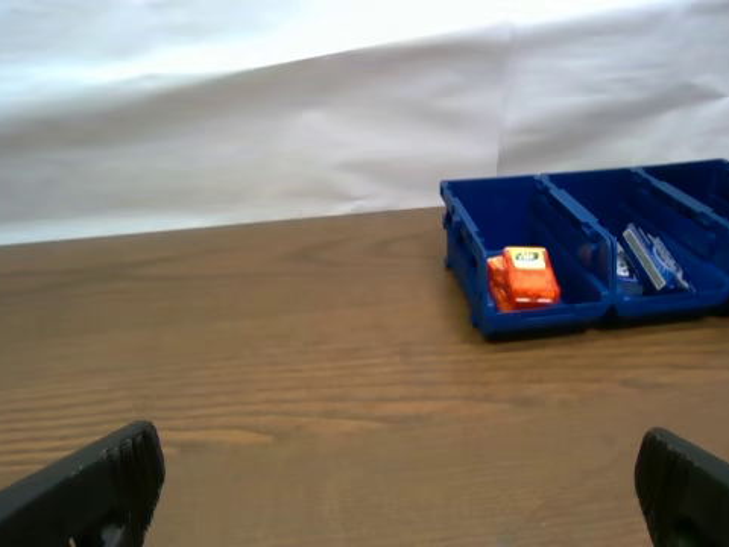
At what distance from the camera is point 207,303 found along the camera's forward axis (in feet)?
1.553

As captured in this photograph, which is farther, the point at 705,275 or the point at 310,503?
the point at 705,275

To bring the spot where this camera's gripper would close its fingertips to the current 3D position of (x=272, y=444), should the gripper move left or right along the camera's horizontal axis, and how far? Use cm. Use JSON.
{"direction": "left", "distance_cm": 6.4}

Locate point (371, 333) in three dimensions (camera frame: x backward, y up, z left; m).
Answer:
(-0.414, -0.050, -0.006)

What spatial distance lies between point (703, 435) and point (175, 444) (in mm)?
338

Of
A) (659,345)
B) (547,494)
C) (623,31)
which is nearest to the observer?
(547,494)

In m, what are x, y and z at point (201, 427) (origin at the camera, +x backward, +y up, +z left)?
(-0.338, -0.105, 0.110)

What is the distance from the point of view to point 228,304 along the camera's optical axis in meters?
0.468

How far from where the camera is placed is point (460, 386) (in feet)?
1.152

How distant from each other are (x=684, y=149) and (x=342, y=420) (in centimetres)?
56.3

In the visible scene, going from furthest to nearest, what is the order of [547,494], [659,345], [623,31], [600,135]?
1. [600,135]
2. [623,31]
3. [659,345]
4. [547,494]

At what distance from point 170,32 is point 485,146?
36.5 cm

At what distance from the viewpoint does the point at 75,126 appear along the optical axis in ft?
1.837

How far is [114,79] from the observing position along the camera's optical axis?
53.7 cm

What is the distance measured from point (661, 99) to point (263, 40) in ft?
1.524

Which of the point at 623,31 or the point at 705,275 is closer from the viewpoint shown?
the point at 705,275

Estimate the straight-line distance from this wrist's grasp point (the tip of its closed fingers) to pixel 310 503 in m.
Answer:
0.211

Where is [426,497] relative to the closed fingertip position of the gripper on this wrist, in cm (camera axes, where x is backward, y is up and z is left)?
(-18.1, -9.1, -3.0)

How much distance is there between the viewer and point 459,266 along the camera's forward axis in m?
0.444

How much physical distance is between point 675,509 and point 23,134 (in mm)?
675

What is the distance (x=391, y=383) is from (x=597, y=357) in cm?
15.8

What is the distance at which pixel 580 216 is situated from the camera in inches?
15.07

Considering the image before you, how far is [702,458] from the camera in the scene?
0.076 metres

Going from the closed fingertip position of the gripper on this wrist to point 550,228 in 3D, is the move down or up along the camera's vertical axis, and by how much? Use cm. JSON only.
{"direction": "up", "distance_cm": 7.6}

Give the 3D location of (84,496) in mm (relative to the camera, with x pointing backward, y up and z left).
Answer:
(-81, -36, 45)

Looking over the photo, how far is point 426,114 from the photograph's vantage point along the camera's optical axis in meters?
0.563

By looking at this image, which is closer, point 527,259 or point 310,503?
point 310,503
